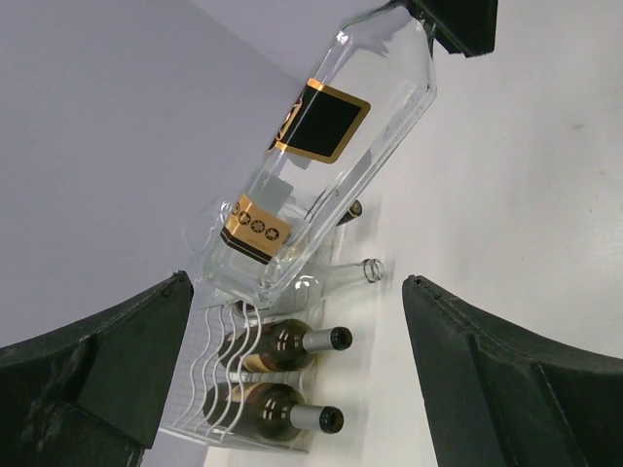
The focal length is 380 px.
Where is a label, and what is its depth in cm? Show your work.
Position in the image: (325, 117)
Edges: (303, 155), (340, 92)
Apparent size = √((340 − 303)² + (155 − 92)²) = 73 px
Real size ≈ 4.1 cm
Depth = focal length × real size / apparent size = 380 × 4.1 / 73 = 21.3 cm
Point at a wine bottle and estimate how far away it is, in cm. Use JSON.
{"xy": [275, 411], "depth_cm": 47.9}
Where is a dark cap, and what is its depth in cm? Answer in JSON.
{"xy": [465, 21], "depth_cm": 19.7}
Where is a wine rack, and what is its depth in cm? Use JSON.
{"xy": [196, 364], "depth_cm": 72.9}
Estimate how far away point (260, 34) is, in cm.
87.8
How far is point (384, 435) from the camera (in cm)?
41.7
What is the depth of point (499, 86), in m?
0.481
